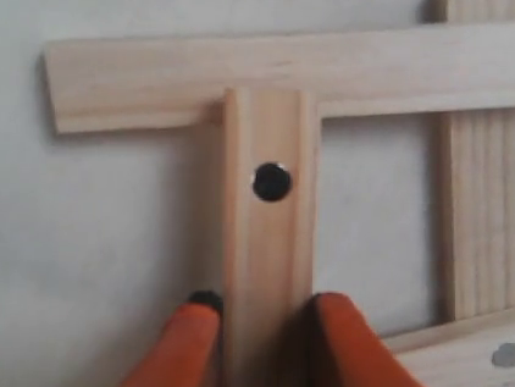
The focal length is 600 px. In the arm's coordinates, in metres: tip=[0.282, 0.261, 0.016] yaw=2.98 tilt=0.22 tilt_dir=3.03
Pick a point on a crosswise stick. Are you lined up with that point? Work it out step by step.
Crosswise stick: at (310, 75)
Spot straight below the gripper: (268, 336)
Gap right in the picture ≈ 0.011 m
Gap up in the picture ≈ 0.049 m
Picture right, in the arm's axes = (cos(yaw), sin(yaw)) = (cos(2.98), sin(2.98)) = (-0.987, 0.161)
Picture up, in the arm's axes = (-sin(yaw), cos(yaw)) = (-0.161, -0.987)
Move = gap right · picture right + gap up · picture up = 0.011 · (-0.987, 0.161) + 0.049 · (-0.161, -0.987) = (-0.019, -0.047) m
Goal = tip + move = (0.282, 0.261) + (-0.019, -0.047) = (0.263, 0.214) m
Length of the move = √((-0.019)² + (-0.047)²) = 0.051 m
Lined up (within 0.02 m)? 0.051 ≥ 0.02, so no
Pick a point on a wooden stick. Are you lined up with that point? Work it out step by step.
Wooden stick: at (271, 214)
Spot straight below the gripper: (268, 336)
Gap right in the picture ≈ -0.001 m
Gap up in the picture ≈ 0.028 m
Picture right, in the arm's axes = (cos(yaw), sin(yaw)) = (cos(2.98), sin(2.98)) = (-0.987, 0.161)
Picture up, in the arm's axes = (-sin(yaw), cos(yaw)) = (-0.161, -0.987)
Move = gap right · picture right + gap up · picture up = -0.001 · (-0.987, 0.161) + 0.028 · (-0.161, -0.987) = (-0.004, -0.028) m
Goal = tip + move = (0.282, 0.261) + (-0.004, -0.028) = (0.278, 0.233) m
Length of the move = √((-0.004)² + (-0.028)²) = 0.028 m
Lined up (within 0.02 m)? 0.028 ≥ 0.02, so no
